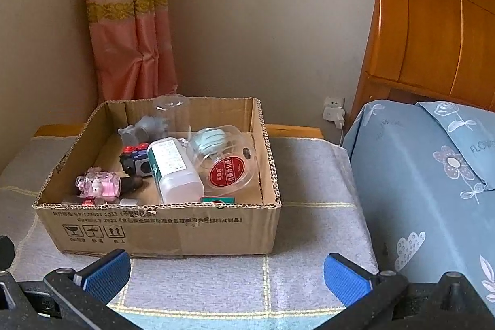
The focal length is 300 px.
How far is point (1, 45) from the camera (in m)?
0.412
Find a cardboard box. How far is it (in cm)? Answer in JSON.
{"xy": [154, 228], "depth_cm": 28.2}
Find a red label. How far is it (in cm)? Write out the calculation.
Position in the image: (228, 170)
Opposite edges: (210, 181), (243, 161)
Apparent size = √((243 - 210)² + (181 - 161)²) = 39 px
Real size ≈ 4.5 cm
Distance = focal length · real size / apparent size = 300 · 4.5 / 39 = 34.6 cm
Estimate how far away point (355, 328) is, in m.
0.058
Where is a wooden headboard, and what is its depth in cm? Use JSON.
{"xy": [453, 33], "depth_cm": 75.4}
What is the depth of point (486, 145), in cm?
63.5
